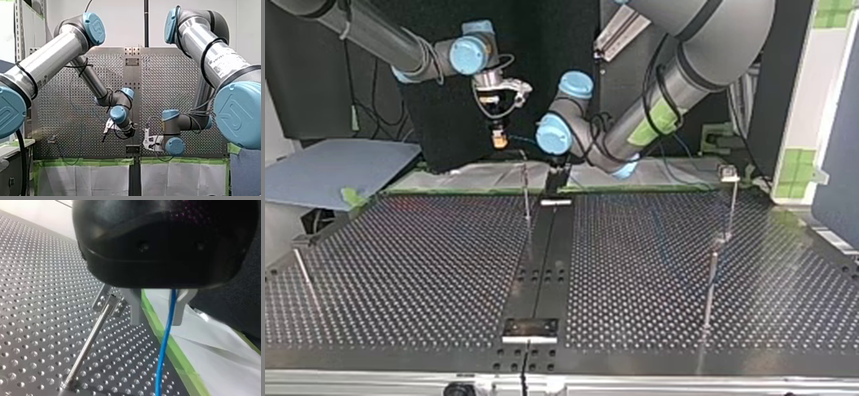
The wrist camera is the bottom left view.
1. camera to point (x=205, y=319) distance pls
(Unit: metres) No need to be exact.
approximately 0.85 m
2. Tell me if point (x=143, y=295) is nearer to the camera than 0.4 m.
no
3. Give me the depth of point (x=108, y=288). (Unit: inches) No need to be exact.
approximately 9 in
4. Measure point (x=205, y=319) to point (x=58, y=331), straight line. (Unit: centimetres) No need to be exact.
approximately 61 cm
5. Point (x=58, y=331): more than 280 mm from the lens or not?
yes
